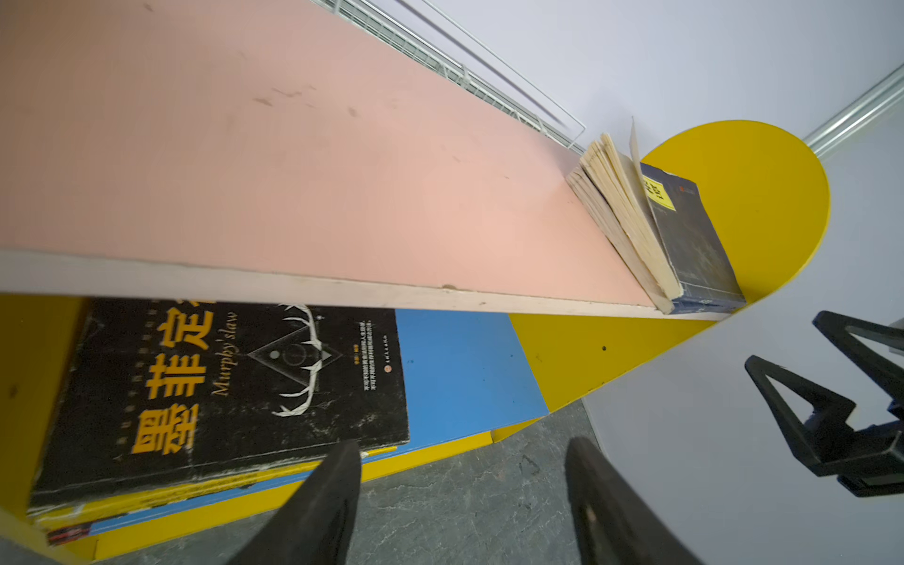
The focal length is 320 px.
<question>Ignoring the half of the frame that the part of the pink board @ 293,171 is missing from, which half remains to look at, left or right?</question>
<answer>left</answer>
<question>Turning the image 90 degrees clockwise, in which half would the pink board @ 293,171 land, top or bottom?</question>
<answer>top</answer>
